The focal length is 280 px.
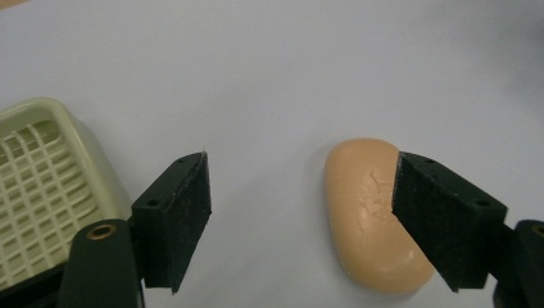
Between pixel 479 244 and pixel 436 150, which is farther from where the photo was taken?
pixel 436 150

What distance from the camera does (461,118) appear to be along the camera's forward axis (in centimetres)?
21.4

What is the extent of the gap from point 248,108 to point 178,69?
7.2 cm

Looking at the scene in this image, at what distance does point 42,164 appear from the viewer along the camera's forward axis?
0.17 meters

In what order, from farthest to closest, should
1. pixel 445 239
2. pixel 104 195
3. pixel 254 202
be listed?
pixel 254 202, pixel 104 195, pixel 445 239

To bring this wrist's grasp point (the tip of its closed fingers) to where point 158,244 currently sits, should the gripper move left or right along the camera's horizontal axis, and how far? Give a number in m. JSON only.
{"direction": "left", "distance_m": 0.038}

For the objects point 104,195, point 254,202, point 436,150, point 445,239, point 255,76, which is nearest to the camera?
point 445,239

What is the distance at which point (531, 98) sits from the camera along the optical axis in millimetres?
226

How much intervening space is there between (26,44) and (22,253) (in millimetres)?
201

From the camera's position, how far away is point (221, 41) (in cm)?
25.2

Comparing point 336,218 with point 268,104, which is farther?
point 268,104

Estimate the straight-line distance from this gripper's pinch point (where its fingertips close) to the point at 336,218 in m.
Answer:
0.06

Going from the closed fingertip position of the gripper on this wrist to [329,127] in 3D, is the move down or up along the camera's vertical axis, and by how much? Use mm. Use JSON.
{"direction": "up", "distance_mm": 26}

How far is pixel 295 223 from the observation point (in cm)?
17.0

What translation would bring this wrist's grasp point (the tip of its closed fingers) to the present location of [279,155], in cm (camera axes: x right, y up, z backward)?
(-0.5, 0.5, -8.1)

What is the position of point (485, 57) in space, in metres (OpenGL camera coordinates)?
(0.195, 0.088, -0.250)

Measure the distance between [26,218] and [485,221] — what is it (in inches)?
8.18

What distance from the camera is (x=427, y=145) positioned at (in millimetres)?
201

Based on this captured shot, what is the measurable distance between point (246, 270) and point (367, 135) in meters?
0.12

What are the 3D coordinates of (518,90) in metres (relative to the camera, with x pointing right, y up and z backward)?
(0.207, 0.053, -0.230)

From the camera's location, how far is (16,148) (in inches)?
6.87

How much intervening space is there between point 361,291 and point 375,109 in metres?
0.13

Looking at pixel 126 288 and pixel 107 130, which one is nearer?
pixel 126 288

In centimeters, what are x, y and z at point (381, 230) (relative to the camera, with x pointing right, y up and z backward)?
(5.8, -4.0, -14.4)

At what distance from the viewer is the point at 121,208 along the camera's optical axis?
0.14m

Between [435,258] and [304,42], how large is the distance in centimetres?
22.0

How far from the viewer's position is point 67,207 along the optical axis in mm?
156
